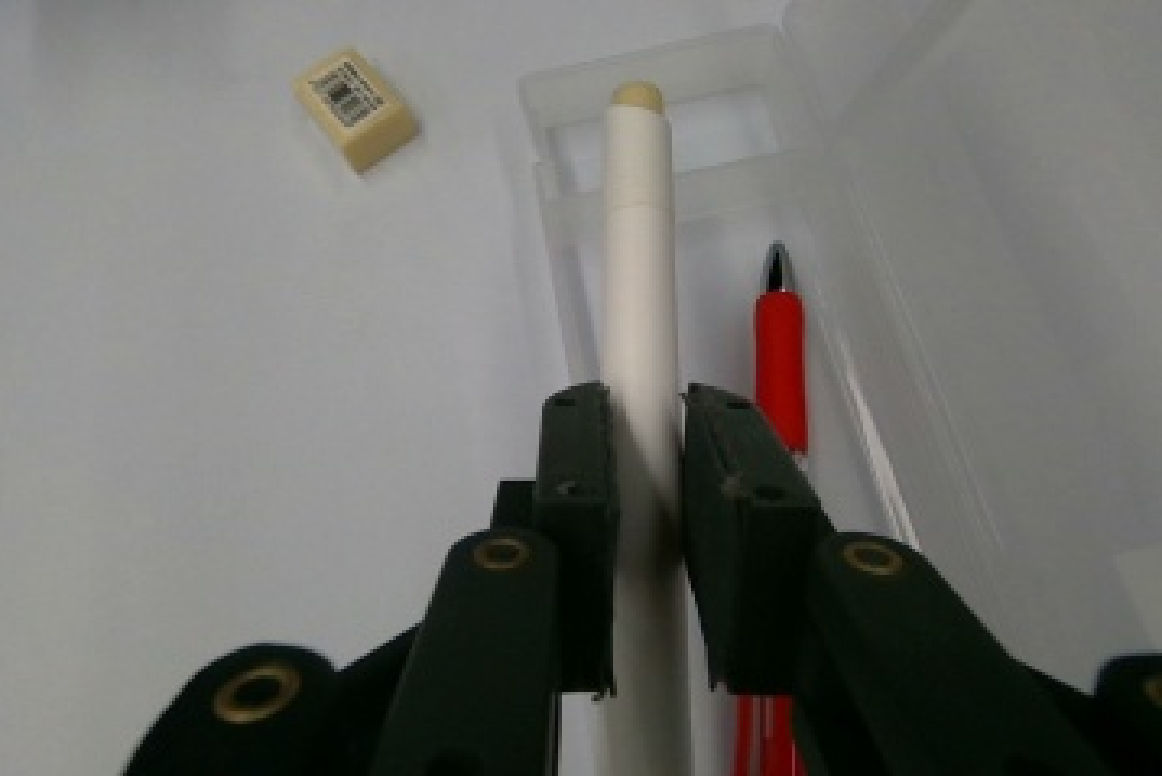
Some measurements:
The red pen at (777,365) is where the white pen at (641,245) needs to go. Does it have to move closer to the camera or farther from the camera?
Farther
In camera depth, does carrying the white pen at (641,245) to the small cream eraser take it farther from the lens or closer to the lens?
Farther
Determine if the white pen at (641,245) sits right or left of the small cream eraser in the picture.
Right
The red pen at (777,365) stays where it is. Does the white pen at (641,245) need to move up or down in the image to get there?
Down
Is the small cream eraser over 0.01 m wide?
Yep
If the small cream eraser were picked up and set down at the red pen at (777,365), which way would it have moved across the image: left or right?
Right
